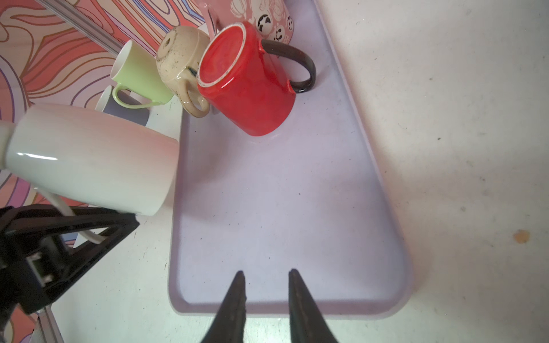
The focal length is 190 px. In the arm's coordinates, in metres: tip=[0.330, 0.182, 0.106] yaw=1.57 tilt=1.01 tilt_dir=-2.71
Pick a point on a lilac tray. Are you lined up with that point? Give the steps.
Lilac tray: at (282, 208)
Going straight down, the gripper lands at: (320, 271)
Gap right in the image ~ -0.033 m
Gap up in the image ~ 0.055 m
Image right, in the arm's axes = (cos(yaw), sin(yaw)) = (cos(1.57), sin(1.57)) = (0.001, 1.000)
Image up, in the arm's axes = (-sin(yaw), cos(yaw)) = (-1.000, 0.001)
Move = gap right * image right + gap up * image up = -0.033 * (0.001, 1.000) + 0.055 * (-1.000, 0.001) = (-0.055, -0.033) m
Goal = tip + move = (0.330, 0.182) + (-0.055, -0.033) = (0.275, 0.149) m
Length of the move = sqrt((-0.055)**2 + (-0.033)**2) = 0.064 m
Lined up (within 0.02 m)? 0.064 >= 0.02, so no
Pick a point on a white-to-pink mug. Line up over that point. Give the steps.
White-to-pink mug: at (89, 157)
Going straight down, the gripper lands at: (320, 271)
Gap right in the image ~ -0.138 m
Gap up in the image ~ 0.082 m
Image right, in the arm's axes = (cos(yaw), sin(yaw)) = (cos(1.57), sin(1.57)) = (0.001, 1.000)
Image up, in the arm's axes = (-sin(yaw), cos(yaw)) = (-1.000, 0.001)
Move = gap right * image right + gap up * image up = -0.138 * (0.001, 1.000) + 0.082 * (-1.000, 0.001) = (-0.082, -0.138) m
Goal = tip + move = (0.330, 0.182) + (-0.082, -0.138) = (0.248, 0.044) m
Length of the move = sqrt((-0.082)**2 + (-0.138)**2) = 0.161 m
Already lined up (within 0.02 m)? 0.161 >= 0.02, so no
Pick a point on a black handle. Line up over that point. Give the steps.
Black handle: at (304, 61)
Going straight down, the gripper lands at: (320, 271)
Gap right in the image ~ 0.021 m, ignoring height (the point only appears left of the landing spot because of the viewpoint)
Gap up in the image ~ 0.174 m
Image right, in the arm's axes = (cos(yaw), sin(yaw)) = (cos(1.57), sin(1.57)) = (0.001, 1.000)
Image up, in the arm's axes = (-sin(yaw), cos(yaw)) = (-1.000, 0.001)
Move = gap right * image right + gap up * image up = 0.021 * (0.001, 1.000) + 0.174 * (-1.000, 0.001) = (-0.174, 0.021) m
Goal = tip + move = (0.330, 0.182) + (-0.174, 0.021) = (0.156, 0.203) m
Length of the move = sqrt((-0.174)**2 + 0.021**2) = 0.175 m
Already lined up (within 0.02 m)? 0.175 >= 0.02, so no
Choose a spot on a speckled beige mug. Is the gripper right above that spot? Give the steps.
Speckled beige mug: at (178, 56)
Going straight down, the gripper lands at: (320, 271)
Gap right in the image ~ -0.141 m
Gap up in the image ~ 0.254 m
Image right, in the arm's axes = (cos(yaw), sin(yaw)) = (cos(1.57), sin(1.57)) = (0.001, 1.000)
Image up, in the arm's axes = (-sin(yaw), cos(yaw)) = (-1.000, 0.001)
Move = gap right * image right + gap up * image up = -0.141 * (0.001, 1.000) + 0.254 * (-1.000, 0.001) = (-0.254, -0.141) m
Goal = tip + move = (0.330, 0.182) + (-0.254, -0.141) = (0.076, 0.041) m
Length of the move = sqrt((-0.254)**2 + (-0.141)**2) = 0.291 m
Lined up (within 0.02 m)? 0.291 >= 0.02, so no
